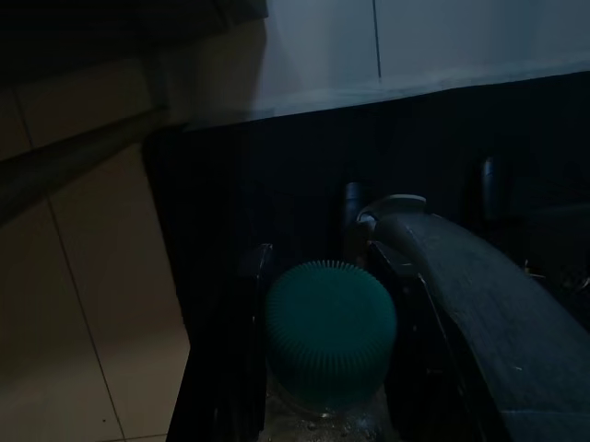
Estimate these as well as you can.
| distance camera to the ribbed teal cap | 7.3 centimetres |
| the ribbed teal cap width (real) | 2.6 centimetres |
